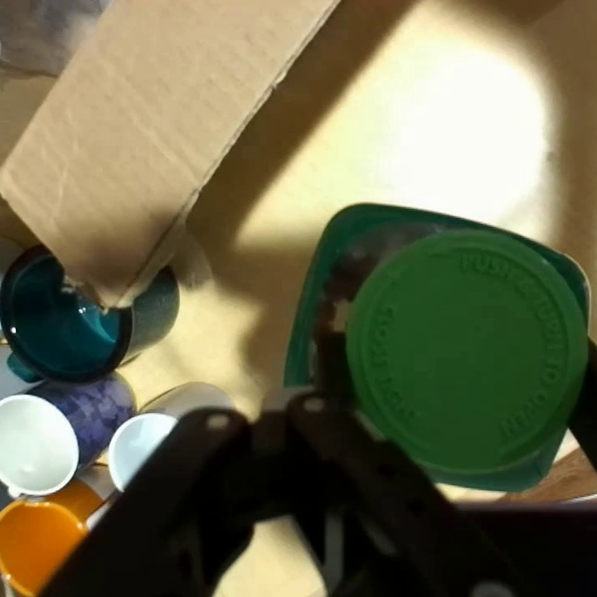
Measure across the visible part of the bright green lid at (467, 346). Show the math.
True span ≈ 5.5 cm
Edges: (467, 230), (467, 472)
Apparent span = 472 − 230 = 242 px
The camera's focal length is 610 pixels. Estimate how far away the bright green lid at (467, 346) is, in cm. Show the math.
Distance = focal length × true span / apparent span = 610 × 5.5 / 242 = 13.9 cm
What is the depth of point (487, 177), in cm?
45.8
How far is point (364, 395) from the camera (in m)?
0.139
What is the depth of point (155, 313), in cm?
46.7
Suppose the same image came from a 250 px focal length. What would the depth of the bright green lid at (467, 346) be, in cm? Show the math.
Distance = focal length × true span / apparent span = 250 × 5.5 / 242 = 5.7 cm
